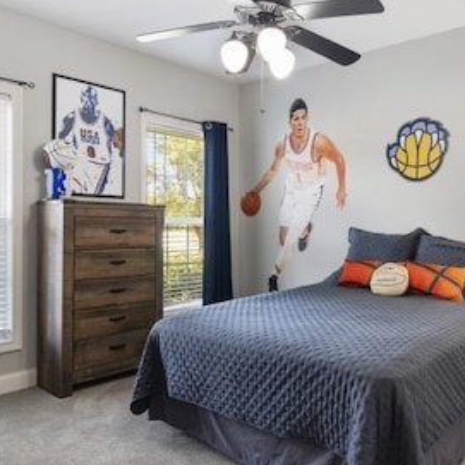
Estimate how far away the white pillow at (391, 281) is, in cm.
335.7
